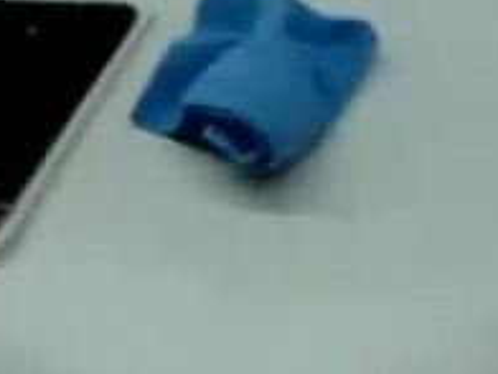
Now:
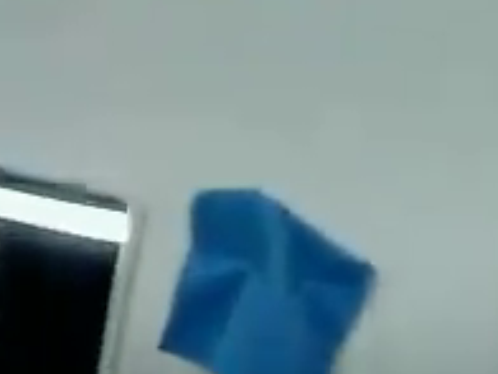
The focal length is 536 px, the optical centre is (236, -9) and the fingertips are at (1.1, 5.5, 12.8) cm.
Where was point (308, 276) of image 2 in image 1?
[307, 39]
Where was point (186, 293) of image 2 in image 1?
[170, 63]
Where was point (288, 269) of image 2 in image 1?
[284, 29]
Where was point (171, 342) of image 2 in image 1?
[144, 110]
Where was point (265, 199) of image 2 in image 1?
out of view
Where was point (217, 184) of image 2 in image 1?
out of view
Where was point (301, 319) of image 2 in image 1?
[293, 61]
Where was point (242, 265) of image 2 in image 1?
[234, 35]
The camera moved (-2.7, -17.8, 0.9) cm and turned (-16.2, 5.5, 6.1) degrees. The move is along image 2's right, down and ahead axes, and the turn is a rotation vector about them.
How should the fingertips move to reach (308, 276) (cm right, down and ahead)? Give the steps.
In image 1: (307, 39)
Lens distortion: too large to triangulate
Estimated depth ~ 22.0 cm
Right of the camera ~ 3.3 cm
Down from the camera ~ 13.1 cm
Offset = (right, down, depth) - fingertips = (3.3, 13.1, 22.0) - (1.1, 5.5, 12.8) = (2.2, 7.6, 9.2) cm
Between the fingers? no
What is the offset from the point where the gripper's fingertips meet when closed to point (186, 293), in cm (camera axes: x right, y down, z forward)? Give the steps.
In image 1: (170, 63)
Lens distortion: too large to triangulate
Estimated depth ~ 22.4 cm
Right of the camera ~ -2.4 cm
Down from the camera ~ 14.3 cm
Offset = (right, down, depth) - fingertips = (-2.4, 14.3, 22.4) - (1.1, 5.5, 12.8) = (-3.5, 8.8, 9.6) cm
Between the fingers? no
